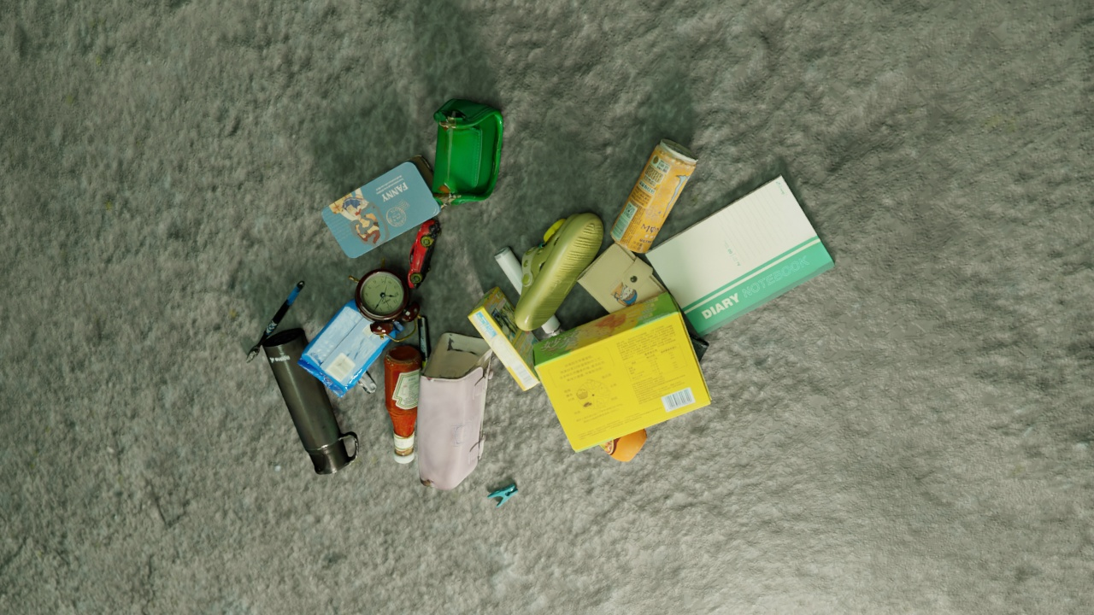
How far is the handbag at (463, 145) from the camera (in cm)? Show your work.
Endpoints: (468, 100), (466, 203)
Real size ≈ 13.6 cm
Size in the image = √((468 - 466)² + (203 - 100)²) = 103 px
Focal length ≈ 780 px
Depth = focal length · real size / size in the image = 780 · 13.6 / 103 = 103.0 cm
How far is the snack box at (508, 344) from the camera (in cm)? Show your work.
Endpoints: (478, 302), (539, 383)
Real size ≈ 14.8 cm
Size in the image = √((539 - 478)² + (383 - 302)²) = 101 px
Depth = focal length · real size / size in the image = 780 · 14.8 / 101 = 114.3 cm
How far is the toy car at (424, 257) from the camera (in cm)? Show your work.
Endpoints: (431, 219), (411, 289)
Real size ≈ 10.6 cm
Size in the image = √((431 - 411)² + (289 - 219)²) = 73 px
Depth = focal length · real size / size in the image = 780 · 10.6 / 73 = 113.3 cm
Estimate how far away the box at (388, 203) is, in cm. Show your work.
Endpoints: (333, 236), (428, 185)
Real size ≈ 15.4 cm
Size in the image = √((428 - 333)² + (236 - 185)²) = 108 px
Depth = focal length · real size / size in the image = 780 · 15.4 / 108 = 111.2 cm
